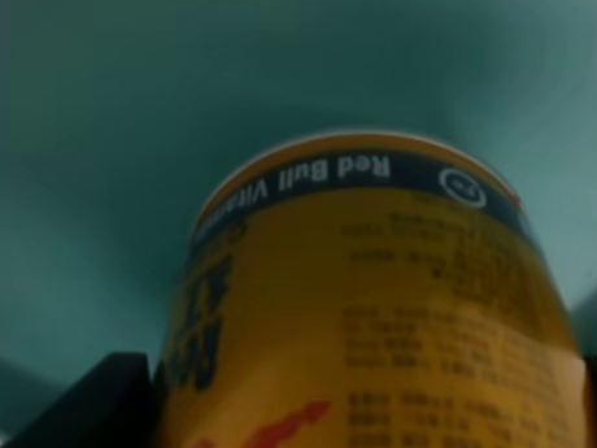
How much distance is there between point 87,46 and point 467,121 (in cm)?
7.4

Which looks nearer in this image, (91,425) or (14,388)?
(91,425)

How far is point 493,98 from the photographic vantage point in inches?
5.91

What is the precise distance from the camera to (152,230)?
0.162 m

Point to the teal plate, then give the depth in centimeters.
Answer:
[186, 57], 15.3 centimeters

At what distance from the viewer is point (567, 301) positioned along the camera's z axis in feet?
0.515

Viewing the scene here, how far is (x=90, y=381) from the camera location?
0.109m

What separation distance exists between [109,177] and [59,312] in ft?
0.102

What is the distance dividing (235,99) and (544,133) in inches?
2.40

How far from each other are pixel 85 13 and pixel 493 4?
7.7 centimetres

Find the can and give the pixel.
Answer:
[370, 331]

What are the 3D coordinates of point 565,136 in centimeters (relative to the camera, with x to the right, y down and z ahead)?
(5.2, -1.7, 15.1)

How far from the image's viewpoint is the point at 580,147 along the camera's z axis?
5.94 inches

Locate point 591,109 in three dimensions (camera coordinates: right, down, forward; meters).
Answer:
(0.057, -0.022, 0.149)

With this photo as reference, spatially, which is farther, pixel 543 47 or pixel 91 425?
pixel 543 47

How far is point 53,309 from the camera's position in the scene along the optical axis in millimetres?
167

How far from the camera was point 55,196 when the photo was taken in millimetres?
161

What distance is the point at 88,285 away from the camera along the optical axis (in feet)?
0.542
